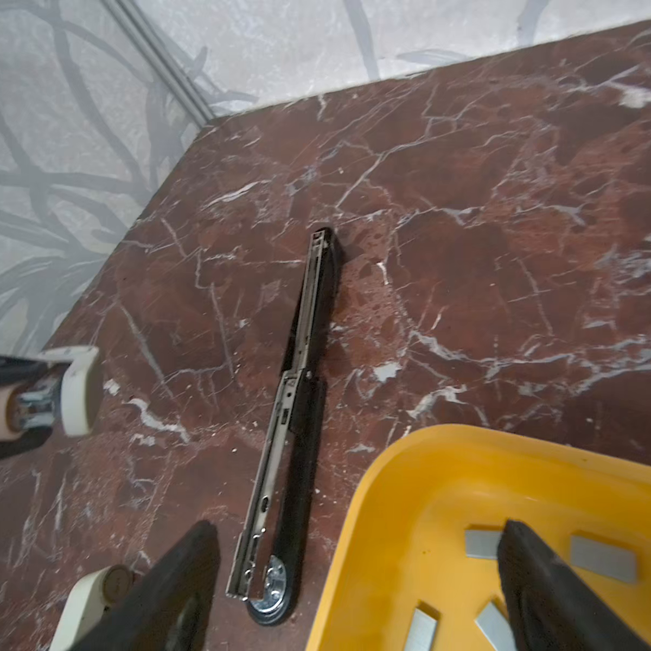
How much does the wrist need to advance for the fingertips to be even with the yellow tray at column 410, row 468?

I'd say 3.0 in.

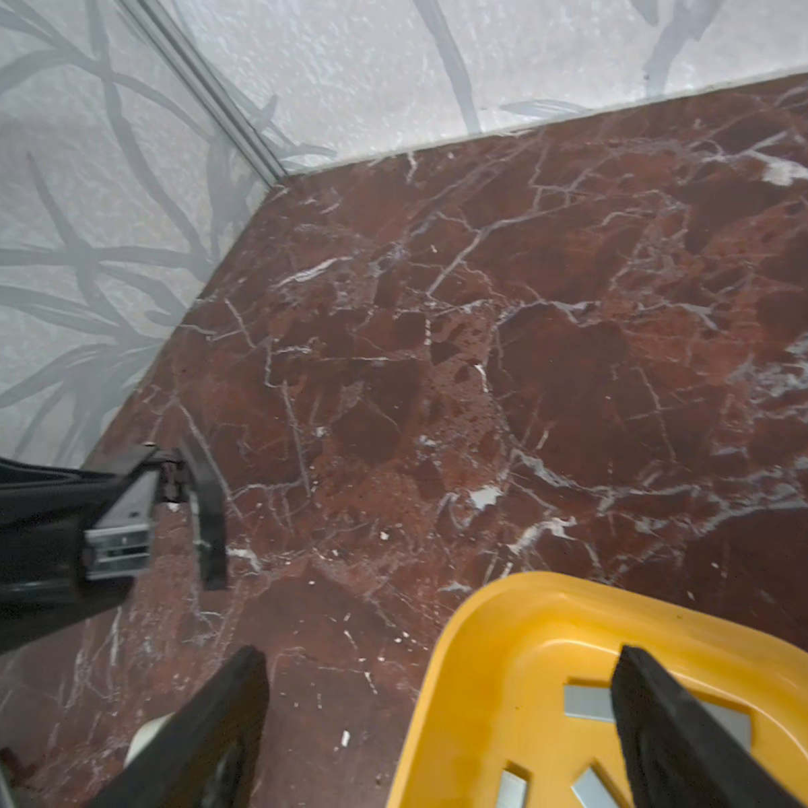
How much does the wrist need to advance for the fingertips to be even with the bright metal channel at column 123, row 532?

I'd say 1.9 in.

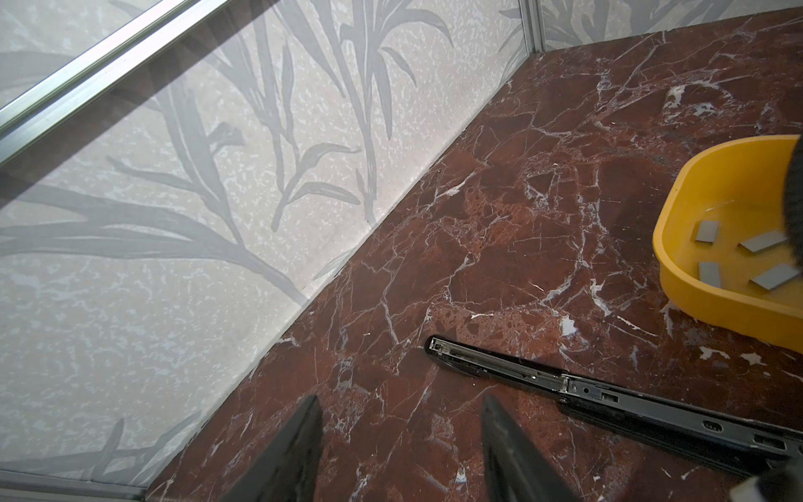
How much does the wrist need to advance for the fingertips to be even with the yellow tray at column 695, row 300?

I'd say 4.5 in.

